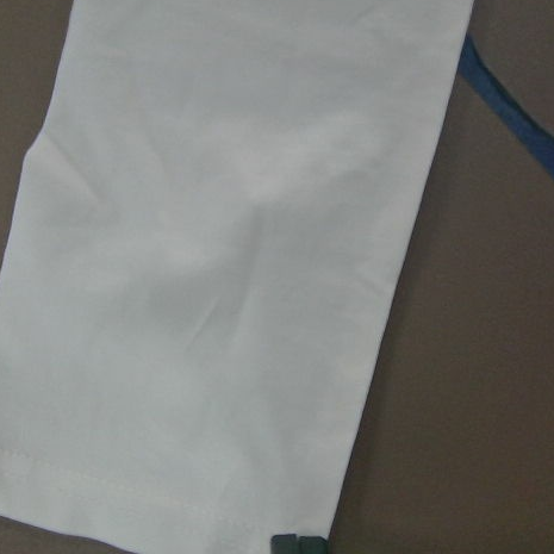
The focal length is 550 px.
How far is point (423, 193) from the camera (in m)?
0.166
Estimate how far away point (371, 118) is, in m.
0.170
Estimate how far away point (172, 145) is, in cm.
17.9
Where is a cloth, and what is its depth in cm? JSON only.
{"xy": [229, 157], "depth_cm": 17.5}
